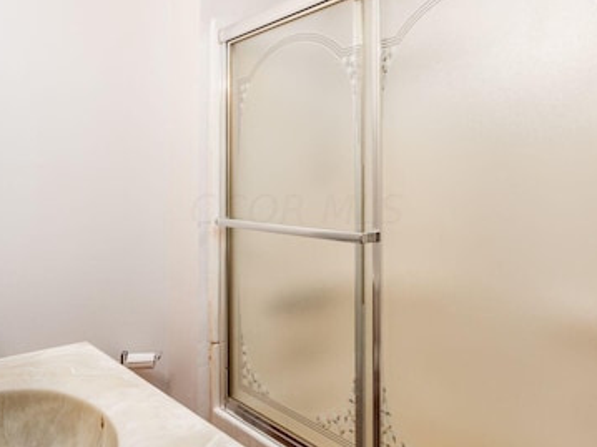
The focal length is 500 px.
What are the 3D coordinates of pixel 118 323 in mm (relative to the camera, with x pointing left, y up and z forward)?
(675, -372, 1902)

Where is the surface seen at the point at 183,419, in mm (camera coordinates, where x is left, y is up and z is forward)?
(197, -335, 875)

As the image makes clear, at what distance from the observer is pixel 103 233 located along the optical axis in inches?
73.3

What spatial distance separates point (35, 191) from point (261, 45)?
918 millimetres

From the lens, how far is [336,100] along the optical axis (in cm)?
142

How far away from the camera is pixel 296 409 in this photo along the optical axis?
160 cm

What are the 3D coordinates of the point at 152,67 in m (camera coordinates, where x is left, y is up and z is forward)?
(0.57, 0.61, 1.95)

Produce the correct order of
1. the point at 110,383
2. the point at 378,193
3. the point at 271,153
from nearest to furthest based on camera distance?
the point at 110,383
the point at 378,193
the point at 271,153

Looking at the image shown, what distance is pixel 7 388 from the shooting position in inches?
39.4

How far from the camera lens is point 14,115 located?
65.5 inches

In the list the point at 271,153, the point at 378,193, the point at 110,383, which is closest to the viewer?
the point at 110,383

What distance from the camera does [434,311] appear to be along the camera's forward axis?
3.91 ft

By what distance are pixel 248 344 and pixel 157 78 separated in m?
1.08

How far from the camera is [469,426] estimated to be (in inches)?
44.6

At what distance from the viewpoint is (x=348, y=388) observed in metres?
1.43

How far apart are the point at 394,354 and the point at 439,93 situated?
653mm

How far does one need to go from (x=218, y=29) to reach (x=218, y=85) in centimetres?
21

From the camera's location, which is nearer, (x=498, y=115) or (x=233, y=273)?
(x=498, y=115)

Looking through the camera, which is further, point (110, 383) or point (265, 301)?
point (265, 301)

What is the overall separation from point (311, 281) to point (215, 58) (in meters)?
0.89

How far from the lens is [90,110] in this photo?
5.94 ft

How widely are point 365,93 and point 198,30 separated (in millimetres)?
798
